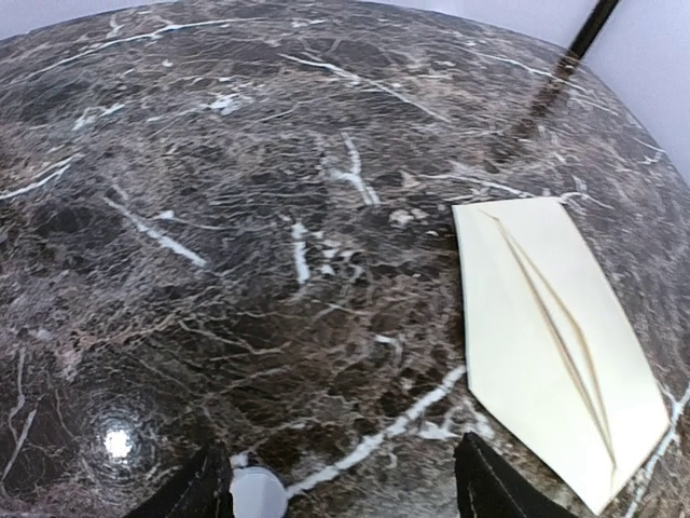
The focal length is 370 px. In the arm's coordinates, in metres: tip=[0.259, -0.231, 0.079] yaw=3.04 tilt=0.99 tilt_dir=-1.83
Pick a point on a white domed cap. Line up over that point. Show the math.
White domed cap: at (260, 495)
Where the gripper would land: (309, 460)
Offset right in the image ≈ -0.021 m
Offset up in the image ≈ -0.016 m
Image right, in the arm's axes = (cos(yaw), sin(yaw)) = (cos(3.04), sin(3.04)) = (-0.995, 0.101)
Image up, in the arm's axes = (-sin(yaw), cos(yaw)) = (-0.101, -0.995)
Move = offset right × image right + offset up × image up = -0.021 × (-0.995, 0.101) + (-0.016) × (-0.101, -0.995) = (0.023, 0.014) m
Target = tip + move = (0.259, -0.231) + (0.023, 0.014) = (0.282, -0.217) m
Distance to move = √(0.023² + 0.014²) = 0.027 m
Lined up already (within 0.02 m)? 0.027 ≥ 0.02, so no
